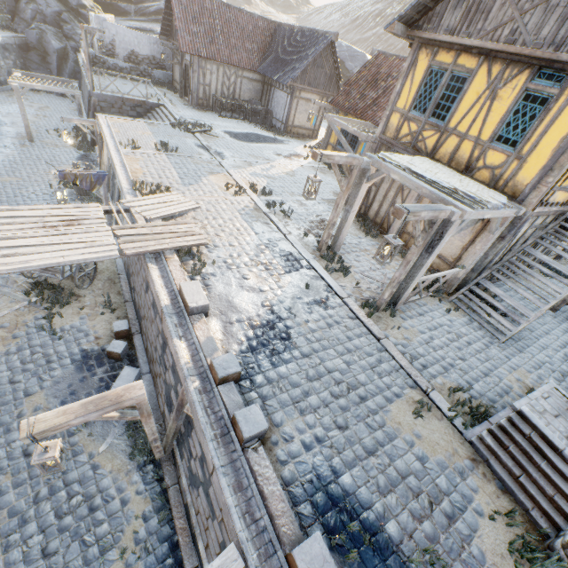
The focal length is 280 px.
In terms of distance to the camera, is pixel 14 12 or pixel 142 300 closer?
pixel 142 300

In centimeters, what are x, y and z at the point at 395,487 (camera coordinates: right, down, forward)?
(170, 311, 433)

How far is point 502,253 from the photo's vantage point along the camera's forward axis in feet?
28.6

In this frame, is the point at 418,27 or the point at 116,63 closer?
the point at 418,27

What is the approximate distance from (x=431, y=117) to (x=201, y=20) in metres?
18.2

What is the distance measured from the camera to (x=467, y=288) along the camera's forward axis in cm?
877

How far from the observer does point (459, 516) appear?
4.25 metres

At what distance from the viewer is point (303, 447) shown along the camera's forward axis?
4441mm

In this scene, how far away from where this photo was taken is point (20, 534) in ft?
17.2

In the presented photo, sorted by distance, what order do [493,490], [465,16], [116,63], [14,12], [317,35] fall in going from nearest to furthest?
[493,490] < [465,16] < [317,35] < [116,63] < [14,12]

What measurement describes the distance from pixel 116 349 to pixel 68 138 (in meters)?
12.1

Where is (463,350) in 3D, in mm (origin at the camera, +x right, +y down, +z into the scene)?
(4558, 1677, 7203)

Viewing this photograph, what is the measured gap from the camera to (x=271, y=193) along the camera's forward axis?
11.4 m

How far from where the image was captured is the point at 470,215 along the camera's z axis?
5980 mm

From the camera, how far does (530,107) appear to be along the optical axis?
279 inches

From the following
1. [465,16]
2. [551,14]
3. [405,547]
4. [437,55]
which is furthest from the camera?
[437,55]

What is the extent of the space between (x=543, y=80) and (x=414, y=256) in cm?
542

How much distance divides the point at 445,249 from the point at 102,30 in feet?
69.8

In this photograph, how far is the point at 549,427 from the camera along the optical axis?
16.4 feet

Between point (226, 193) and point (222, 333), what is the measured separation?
22.2ft

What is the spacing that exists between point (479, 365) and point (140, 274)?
30.9ft

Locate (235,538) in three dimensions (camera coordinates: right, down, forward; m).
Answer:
(-0.60, 3.16, 3.53)

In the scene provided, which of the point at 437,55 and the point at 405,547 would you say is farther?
the point at 437,55
